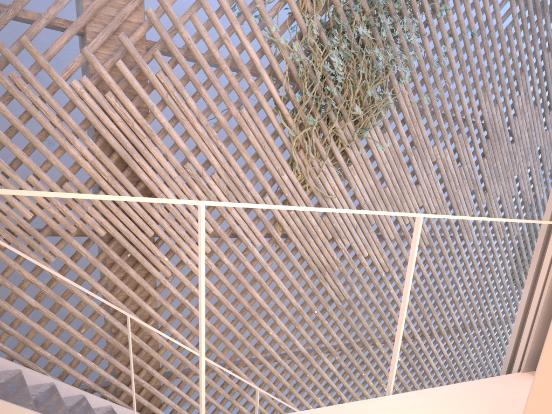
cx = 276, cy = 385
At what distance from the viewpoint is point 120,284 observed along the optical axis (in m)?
2.12

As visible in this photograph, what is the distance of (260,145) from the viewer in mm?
2281

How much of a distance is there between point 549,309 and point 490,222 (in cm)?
260

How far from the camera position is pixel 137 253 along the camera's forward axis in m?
2.11

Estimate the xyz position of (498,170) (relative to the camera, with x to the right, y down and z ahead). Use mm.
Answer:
(1689, -1635, 3370)

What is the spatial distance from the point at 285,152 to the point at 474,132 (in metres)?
1.50

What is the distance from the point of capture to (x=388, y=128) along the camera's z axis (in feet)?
8.75

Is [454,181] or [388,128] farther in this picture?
[454,181]

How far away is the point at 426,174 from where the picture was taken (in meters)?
2.97

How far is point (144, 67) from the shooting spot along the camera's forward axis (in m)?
1.86

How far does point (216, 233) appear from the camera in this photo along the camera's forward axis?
2410 millimetres

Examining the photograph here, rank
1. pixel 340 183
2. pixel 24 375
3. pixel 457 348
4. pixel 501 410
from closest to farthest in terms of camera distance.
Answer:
1. pixel 501 410
2. pixel 24 375
3. pixel 340 183
4. pixel 457 348

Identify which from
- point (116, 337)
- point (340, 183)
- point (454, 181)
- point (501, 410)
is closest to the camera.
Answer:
point (501, 410)

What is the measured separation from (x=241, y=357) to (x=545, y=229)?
1686mm

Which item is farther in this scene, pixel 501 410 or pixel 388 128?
pixel 388 128

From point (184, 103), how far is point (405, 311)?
60.7 inches

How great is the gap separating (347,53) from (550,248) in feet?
5.61

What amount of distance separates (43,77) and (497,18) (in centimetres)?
295

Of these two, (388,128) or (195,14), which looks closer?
(195,14)

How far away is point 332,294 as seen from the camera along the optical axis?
288cm

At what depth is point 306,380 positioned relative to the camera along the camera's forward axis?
4.83m

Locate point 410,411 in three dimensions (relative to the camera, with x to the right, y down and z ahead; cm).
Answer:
(36, 7, 118)

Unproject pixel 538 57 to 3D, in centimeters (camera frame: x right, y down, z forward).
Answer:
(187, -234, 316)
